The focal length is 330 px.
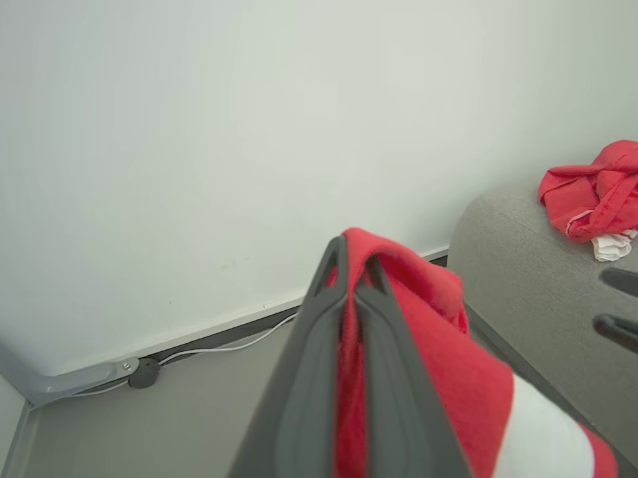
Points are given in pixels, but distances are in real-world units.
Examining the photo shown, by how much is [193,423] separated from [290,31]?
669 mm

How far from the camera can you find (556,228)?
1.413 feet

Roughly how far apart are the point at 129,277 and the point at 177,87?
33.0 cm

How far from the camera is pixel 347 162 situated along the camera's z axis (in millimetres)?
614

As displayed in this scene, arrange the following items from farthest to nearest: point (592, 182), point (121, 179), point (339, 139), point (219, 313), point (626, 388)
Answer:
1. point (219, 313)
2. point (339, 139)
3. point (121, 179)
4. point (592, 182)
5. point (626, 388)

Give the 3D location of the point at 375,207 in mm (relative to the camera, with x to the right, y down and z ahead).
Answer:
(122, -68, 693)

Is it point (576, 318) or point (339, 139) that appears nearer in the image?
point (576, 318)

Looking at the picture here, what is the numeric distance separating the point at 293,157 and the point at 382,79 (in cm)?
20.9

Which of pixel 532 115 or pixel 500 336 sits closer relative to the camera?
pixel 500 336

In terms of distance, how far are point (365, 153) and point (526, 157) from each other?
18.49 inches

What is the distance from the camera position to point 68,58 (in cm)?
39.8

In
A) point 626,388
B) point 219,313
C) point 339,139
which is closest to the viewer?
point 626,388

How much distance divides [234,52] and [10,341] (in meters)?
0.600

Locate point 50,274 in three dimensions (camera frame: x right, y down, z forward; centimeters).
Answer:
(-42.5, 5.7, 52.3)

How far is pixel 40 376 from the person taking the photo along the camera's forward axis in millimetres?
590

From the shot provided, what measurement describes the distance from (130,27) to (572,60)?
867mm

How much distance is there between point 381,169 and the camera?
0.650m

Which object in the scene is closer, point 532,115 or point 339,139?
point 339,139

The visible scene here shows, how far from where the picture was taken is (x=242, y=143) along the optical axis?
1.737 ft

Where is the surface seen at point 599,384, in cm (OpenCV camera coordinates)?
(36.4, 19.1, 39.0)

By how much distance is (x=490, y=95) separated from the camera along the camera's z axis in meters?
0.650

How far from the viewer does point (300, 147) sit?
567mm

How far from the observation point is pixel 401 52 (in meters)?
0.541
